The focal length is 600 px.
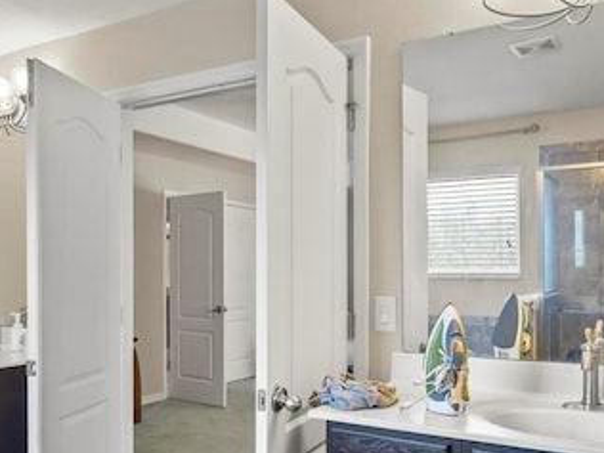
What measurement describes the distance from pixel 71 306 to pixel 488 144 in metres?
1.71

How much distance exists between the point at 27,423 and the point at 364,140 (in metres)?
1.75

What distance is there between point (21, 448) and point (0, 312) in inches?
37.7

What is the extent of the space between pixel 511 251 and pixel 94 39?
7.41 ft

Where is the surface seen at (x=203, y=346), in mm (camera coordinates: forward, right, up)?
(5853, -963, -1195)

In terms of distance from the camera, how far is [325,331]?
1.99 m

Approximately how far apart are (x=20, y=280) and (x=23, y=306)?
5.9 inches

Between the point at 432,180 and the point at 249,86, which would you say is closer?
the point at 432,180

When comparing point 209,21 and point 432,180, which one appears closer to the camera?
point 432,180

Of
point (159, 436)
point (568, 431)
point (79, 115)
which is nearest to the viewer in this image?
point (568, 431)

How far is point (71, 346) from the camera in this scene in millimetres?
2402

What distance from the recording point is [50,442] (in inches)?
88.2

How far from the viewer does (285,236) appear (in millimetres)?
1761

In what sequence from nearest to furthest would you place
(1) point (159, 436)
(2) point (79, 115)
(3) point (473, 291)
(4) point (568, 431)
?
(4) point (568, 431)
(3) point (473, 291)
(2) point (79, 115)
(1) point (159, 436)

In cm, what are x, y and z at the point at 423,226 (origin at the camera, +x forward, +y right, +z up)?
(212, 43, 0)

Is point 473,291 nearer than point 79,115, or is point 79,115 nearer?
point 473,291

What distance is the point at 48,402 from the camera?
2232mm

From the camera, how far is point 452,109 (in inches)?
82.2

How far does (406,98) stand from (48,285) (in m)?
1.49

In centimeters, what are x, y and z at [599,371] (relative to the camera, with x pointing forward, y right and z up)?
(168, 86, -42)

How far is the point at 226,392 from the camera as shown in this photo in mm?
5855

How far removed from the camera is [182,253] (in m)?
6.07

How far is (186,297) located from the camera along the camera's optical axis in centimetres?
604
